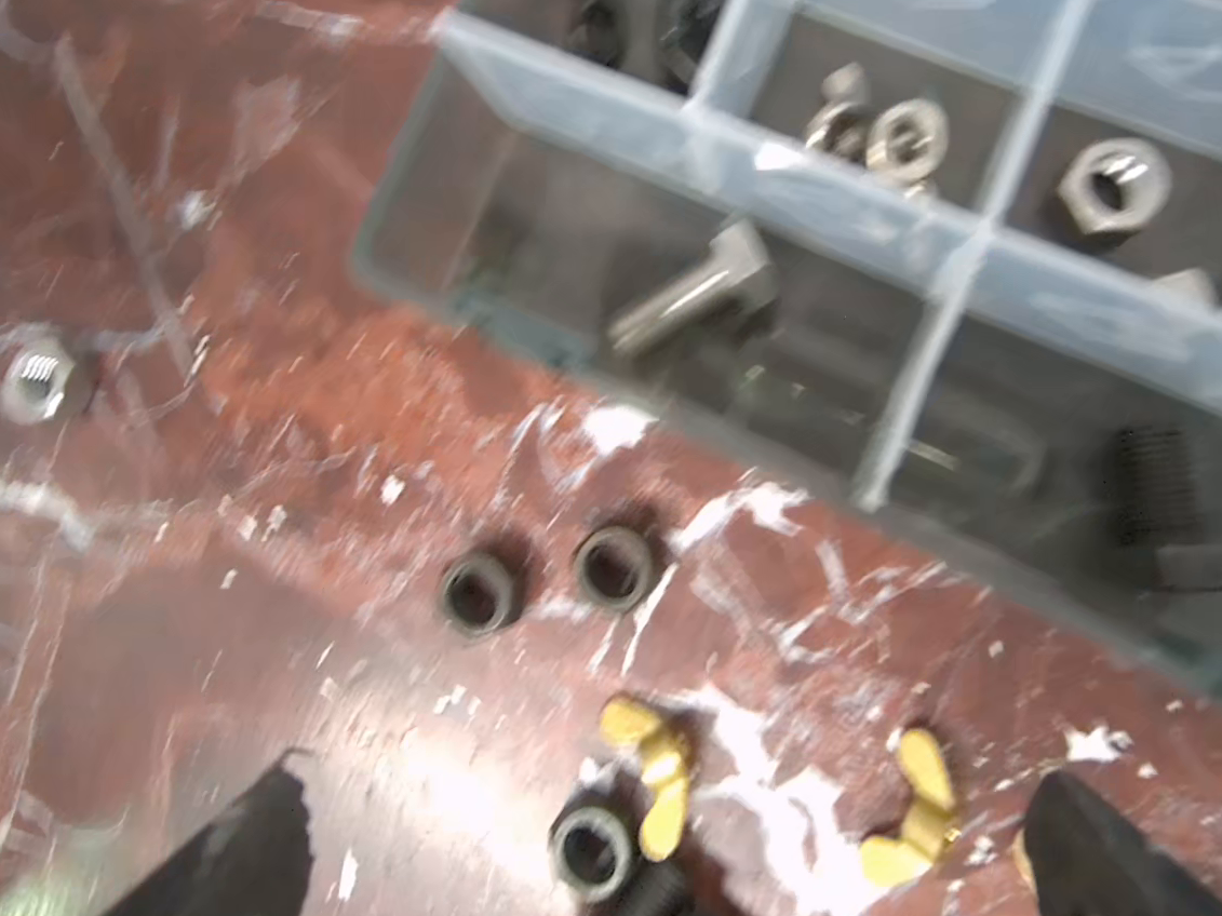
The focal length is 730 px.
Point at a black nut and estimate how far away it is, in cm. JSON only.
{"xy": [480, 590], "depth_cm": 22.9}
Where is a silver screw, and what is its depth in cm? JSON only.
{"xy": [732, 280], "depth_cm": 20.7}
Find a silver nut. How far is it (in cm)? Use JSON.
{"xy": [48, 388], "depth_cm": 25.9}
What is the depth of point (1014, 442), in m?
0.209
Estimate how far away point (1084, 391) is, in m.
0.207
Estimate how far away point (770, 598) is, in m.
0.218
